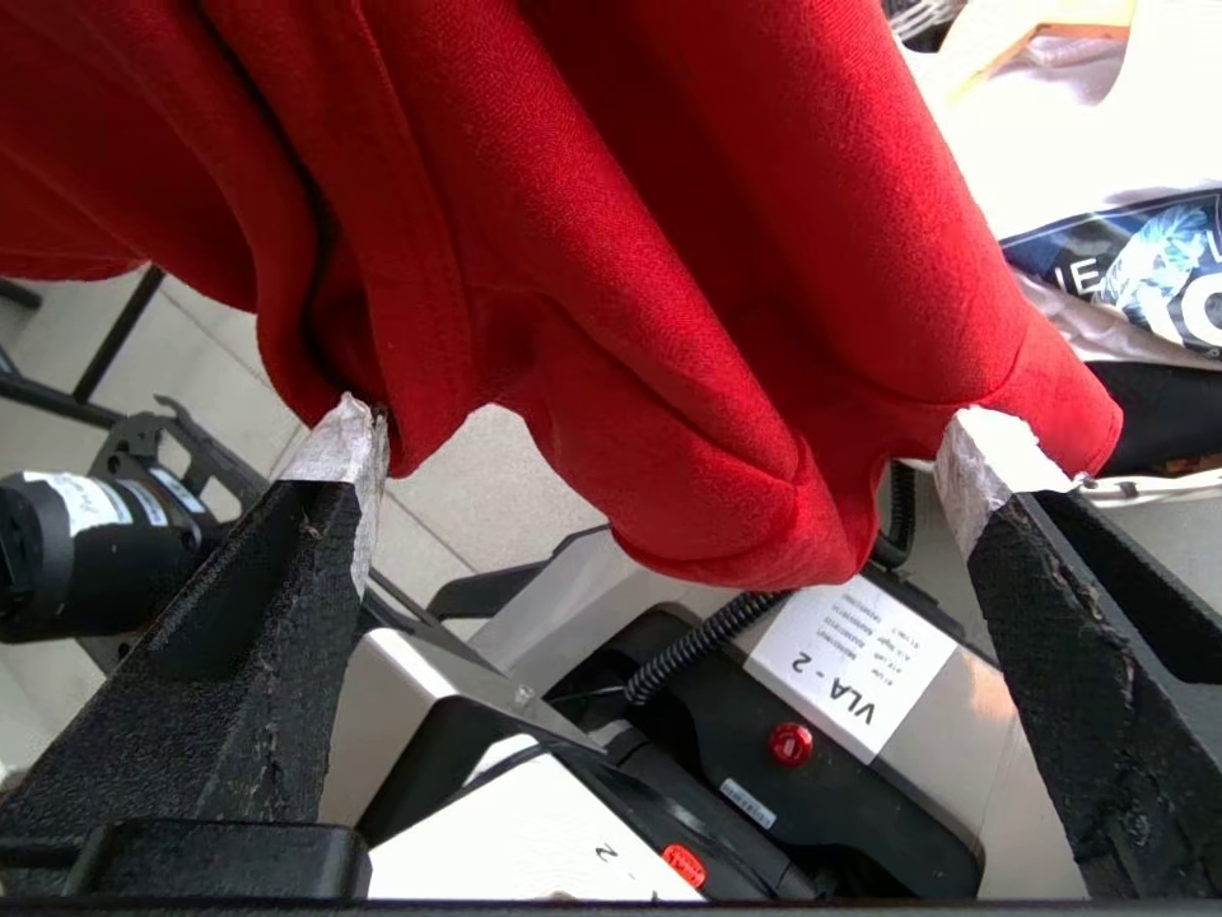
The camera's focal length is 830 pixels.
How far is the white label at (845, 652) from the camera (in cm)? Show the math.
Physical span ≈ 10.1 cm
Edges: (783, 606), (913, 704)
Span in pixels = √((913 − 783)² + (704 − 606)²) = 163 px
Distance from the camera = focal length × physical span ÷ span in pixels = 830 × 10.1 ÷ 163 = 51.4 cm
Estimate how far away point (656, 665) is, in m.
0.583
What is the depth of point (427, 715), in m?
0.391
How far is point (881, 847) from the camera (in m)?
0.524
